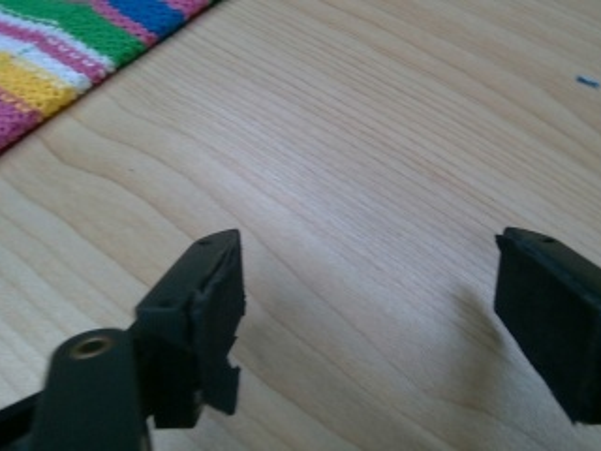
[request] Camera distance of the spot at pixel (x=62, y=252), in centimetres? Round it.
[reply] 13cm.
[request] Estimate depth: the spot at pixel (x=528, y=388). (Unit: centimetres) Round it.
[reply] 10cm.
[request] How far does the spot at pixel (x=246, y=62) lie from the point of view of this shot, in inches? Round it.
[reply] 6in.
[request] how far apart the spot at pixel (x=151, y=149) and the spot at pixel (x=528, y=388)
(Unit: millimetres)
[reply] 133mm.
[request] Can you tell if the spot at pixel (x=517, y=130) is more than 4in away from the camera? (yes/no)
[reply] Yes.
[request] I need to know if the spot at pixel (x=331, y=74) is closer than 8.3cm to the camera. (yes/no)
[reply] No.
